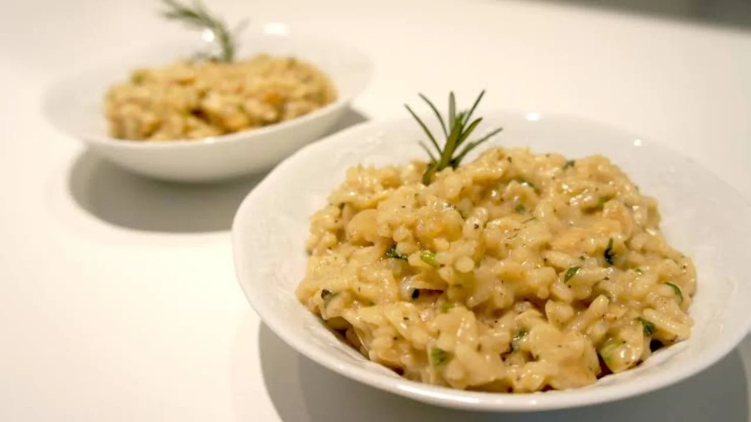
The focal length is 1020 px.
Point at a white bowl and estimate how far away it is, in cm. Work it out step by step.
Position in the image: (215, 150)
Edge pixels: (55, 125), (366, 85)
Size in pixels = sqrt((366 - 55)**2 + (125 - 85)**2) = 314 px
Actual size ~ 20.2 cm
Depth = focal length * actual size / size in pixels = 1020 * 20.2 / 314 = 65.6 cm
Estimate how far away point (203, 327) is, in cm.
54.5
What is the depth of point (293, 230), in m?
0.546
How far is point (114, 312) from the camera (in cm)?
56.0
